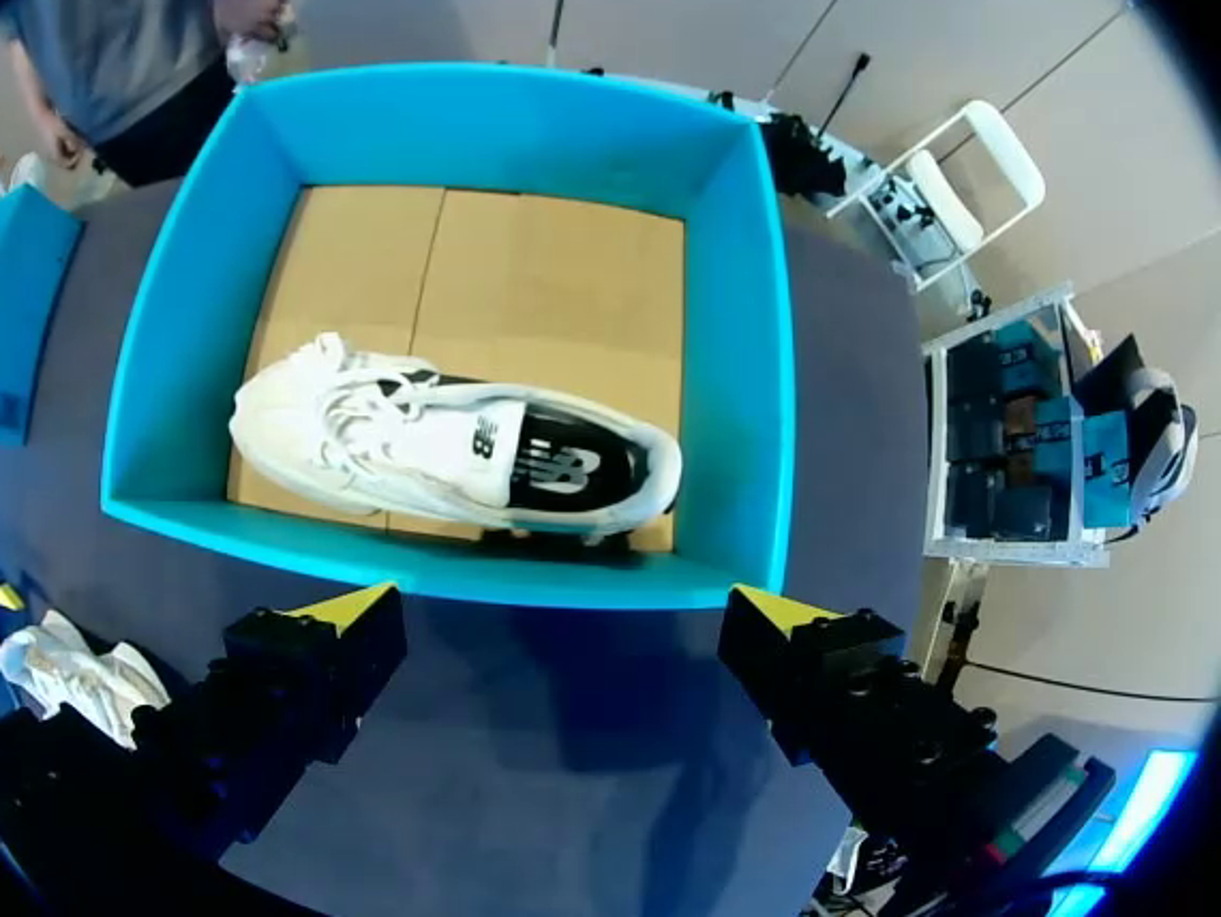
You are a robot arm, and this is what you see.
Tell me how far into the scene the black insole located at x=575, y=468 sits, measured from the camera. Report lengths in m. 0.275 m
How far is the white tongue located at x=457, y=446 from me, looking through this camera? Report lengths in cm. 21.7 cm
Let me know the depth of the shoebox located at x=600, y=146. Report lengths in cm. 28.4 cm
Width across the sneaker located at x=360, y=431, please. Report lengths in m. 0.070 m
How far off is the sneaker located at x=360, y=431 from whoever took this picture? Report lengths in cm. 22.5 cm
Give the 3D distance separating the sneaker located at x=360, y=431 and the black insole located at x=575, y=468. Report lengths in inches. 5.0 in
